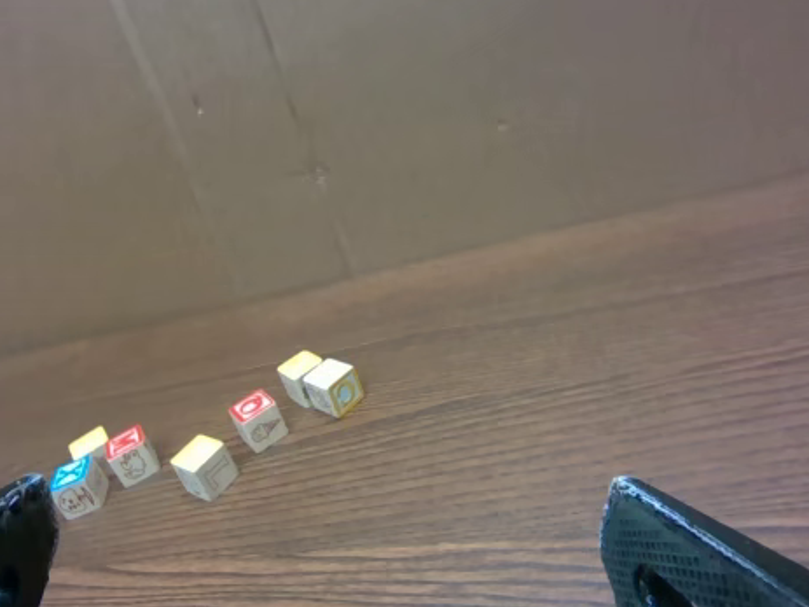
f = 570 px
Depth to the pale wooden block located at (203, 462), please. 39.0 cm.
How wide does the hand have to open to take the pale wooden block located at (203, 462)? 3.8 cm.
